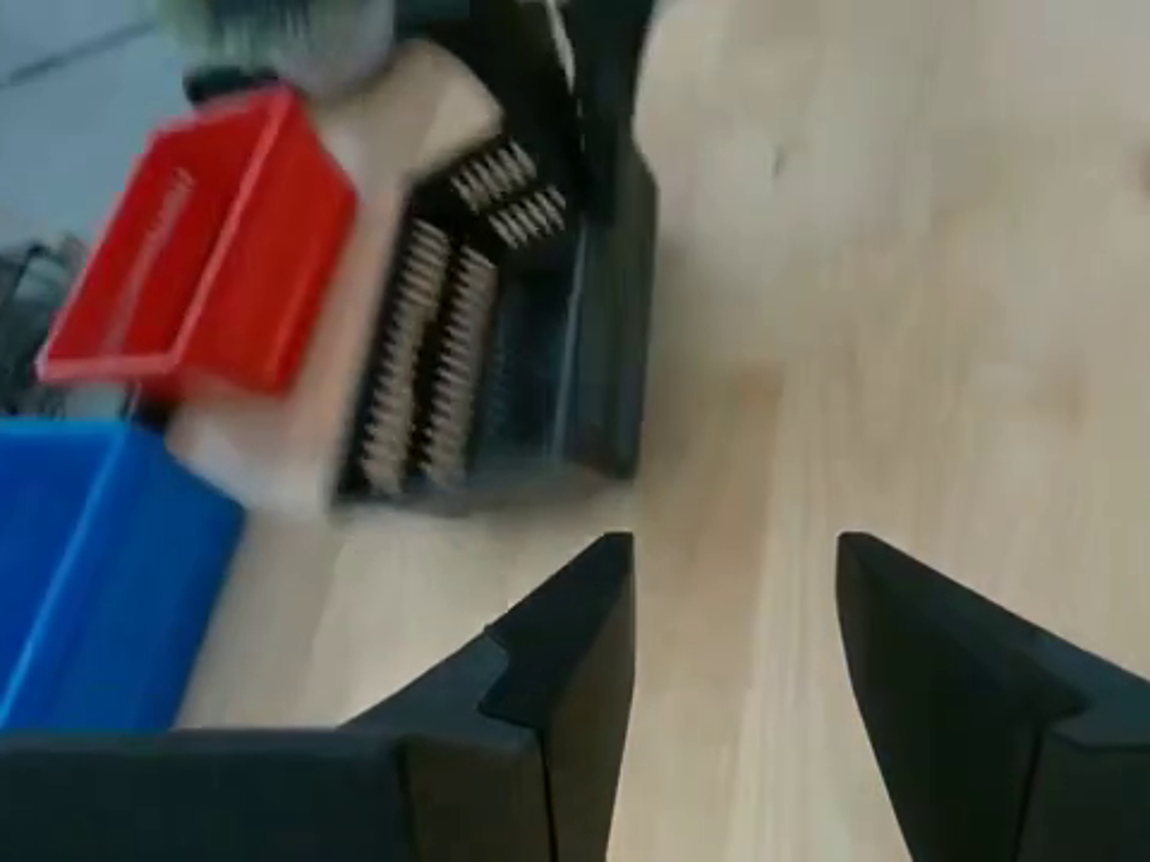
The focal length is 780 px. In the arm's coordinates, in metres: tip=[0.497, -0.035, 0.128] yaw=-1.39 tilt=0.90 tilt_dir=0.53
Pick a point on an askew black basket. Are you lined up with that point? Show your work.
Askew black basket: at (499, 405)
Going straight down, the gripper lands at: (888, 704)
Offset right in the image ≈ -0.139 m
Offset up in the image ≈ 0.123 m
Image right, in the arm's axes = (cos(yaw), sin(yaw)) = (cos(-1.39), sin(-1.39)) = (0.180, -0.984)
Image up, in the arm's axes = (-sin(yaw), cos(yaw)) = (0.984, 0.180)
Move = offset right × image right + offset up × image up = -0.139 × (0.180, -0.984) + 0.123 × (0.984, 0.180) = (0.096, 0.159) m
Goal = tip + move = (0.497, -0.035) + (0.096, 0.159) = (0.593, 0.124) m
Length of the move = √(0.096² + 0.159²) = 0.186 m
Lined up (within 0.02 m)? 0.186 ≥ 0.02, so no
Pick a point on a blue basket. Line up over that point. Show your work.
Blue basket: at (68, 575)
Going straight down, the gripper lands at: (888, 704)
Offset right in the image ≈ -0.284 m
Offset up in the image ≈ 0.053 m
Image right, in the arm's axes = (cos(yaw), sin(yaw)) = (cos(-1.39), sin(-1.39)) = (0.180, -0.984)
Image up, in the arm's axes = (-sin(yaw), cos(yaw)) = (0.984, 0.180)
Move = offset right × image right + offset up × image up = -0.284 × (0.180, -0.984) + 0.053 × (0.984, 0.180) = (0.001, 0.289) m
Goal = tip + move = (0.497, -0.035) + (0.001, 0.289) = (0.498, 0.254) m
Length of the move = √(0.001² + 0.289²) = 0.289 m
Already lined up (within 0.02 m)? 0.289 ≥ 0.02, so no
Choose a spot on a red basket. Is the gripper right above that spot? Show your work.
Red basket: at (221, 324)
Going straight down, the gripper lands at: (888, 704)
Offset right in the image ≈ -0.264 m
Offset up in the image ≈ 0.171 m
Image right, in the arm's axes = (cos(yaw), sin(yaw)) = (cos(-1.39), sin(-1.39)) = (0.180, -0.984)
Image up, in the arm's axes = (-sin(yaw), cos(yaw)) = (0.984, 0.180)
Move = offset right × image right + offset up × image up = -0.264 × (0.180, -0.984) + 0.171 × (0.984, 0.180) = (0.121, 0.291) m
Goal = tip + move = (0.497, -0.035) + (0.121, 0.291) = (0.618, 0.256) m
Length of the move = √(0.121² + 0.291²) = 0.315 m
Lined up (within 0.02 m)? 0.315 ≥ 0.02, so no
